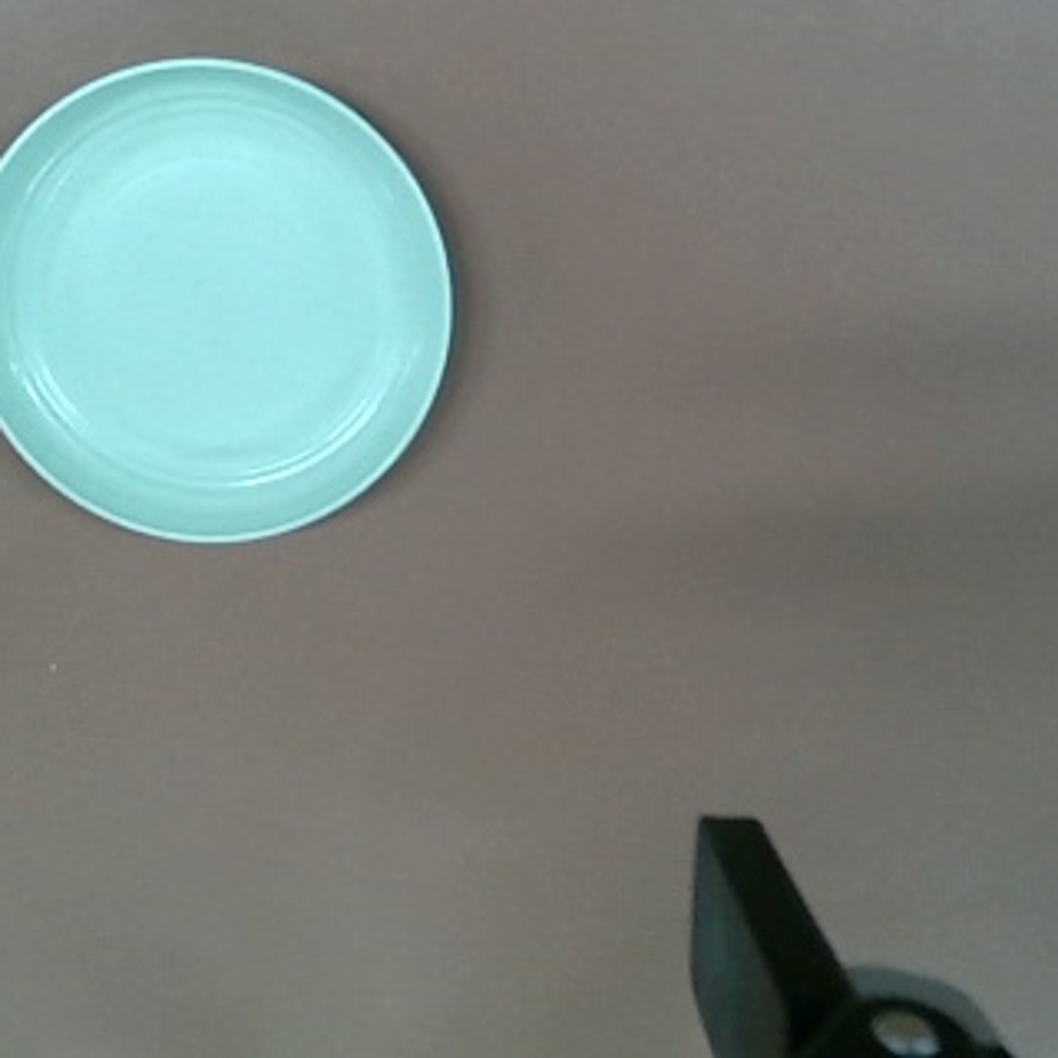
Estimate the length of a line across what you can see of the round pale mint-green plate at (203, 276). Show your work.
Physical size: about 19.8 cm
Opposite edges: (206, 61), (206, 540)
Apparent size = 540 - 61 = 479 px
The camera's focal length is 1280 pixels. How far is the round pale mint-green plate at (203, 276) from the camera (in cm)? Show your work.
Distance = focal length * physical size / apparent size = 1280 * 19.8 / 479 = 52.9 cm
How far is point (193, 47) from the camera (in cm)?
51.7
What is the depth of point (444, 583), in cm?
56.9
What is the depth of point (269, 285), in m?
0.53
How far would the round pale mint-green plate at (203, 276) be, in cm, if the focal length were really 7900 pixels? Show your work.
Distance = focal length * physical size / apparent size = 7900 * 19.8 / 479 = 326.6 cm
